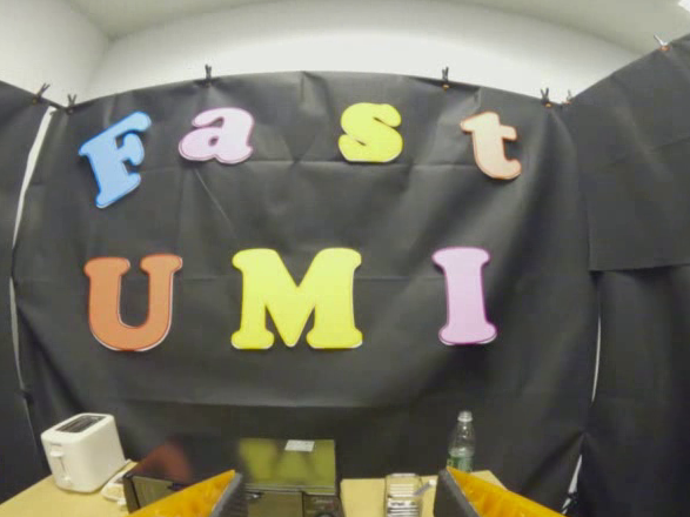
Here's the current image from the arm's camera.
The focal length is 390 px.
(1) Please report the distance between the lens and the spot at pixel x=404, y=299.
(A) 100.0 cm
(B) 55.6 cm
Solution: A
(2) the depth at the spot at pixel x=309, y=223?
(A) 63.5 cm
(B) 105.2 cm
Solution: B
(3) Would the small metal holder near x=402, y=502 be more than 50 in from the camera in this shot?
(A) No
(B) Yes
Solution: A
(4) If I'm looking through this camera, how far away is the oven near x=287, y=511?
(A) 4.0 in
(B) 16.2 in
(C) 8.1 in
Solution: B
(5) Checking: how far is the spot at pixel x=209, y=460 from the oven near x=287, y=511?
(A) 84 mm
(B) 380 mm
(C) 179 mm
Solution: C
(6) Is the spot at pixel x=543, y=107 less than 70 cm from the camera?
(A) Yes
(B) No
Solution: B
